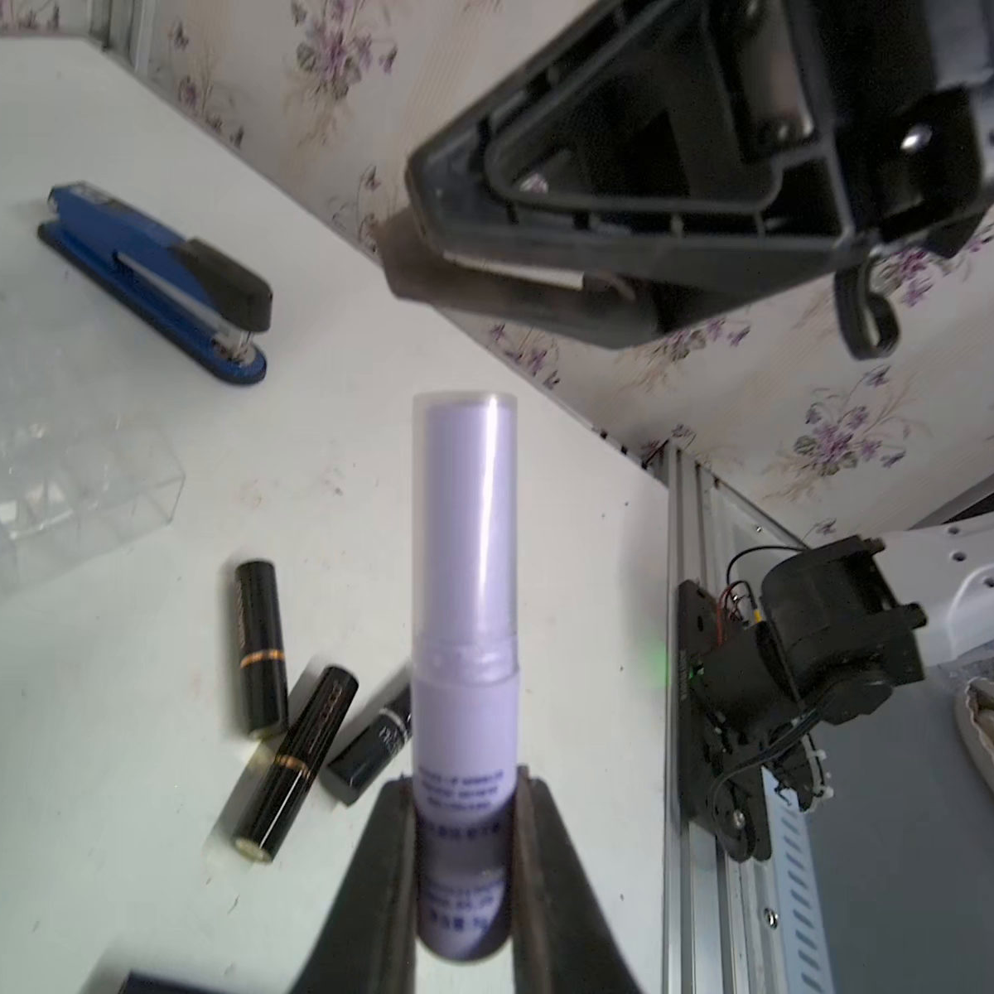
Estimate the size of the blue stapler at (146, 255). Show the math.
Physical span ≈ 14.3 cm
Opposite edges: (58, 186), (251, 337)
Apparent span = sqrt((251 - 58)^2 + (337 - 186)^2) = 245 px
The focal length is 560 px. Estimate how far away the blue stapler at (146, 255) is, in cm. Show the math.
Distance = focal length * physical span / apparent span = 560 * 14.3 / 245 = 32.7 cm
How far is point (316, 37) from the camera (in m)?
0.558
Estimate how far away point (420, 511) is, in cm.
9.2
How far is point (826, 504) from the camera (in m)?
0.674
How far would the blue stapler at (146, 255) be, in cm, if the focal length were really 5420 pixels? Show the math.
Distance = focal length * physical span / apparent span = 5420 * 14.3 / 245 = 316.4 cm
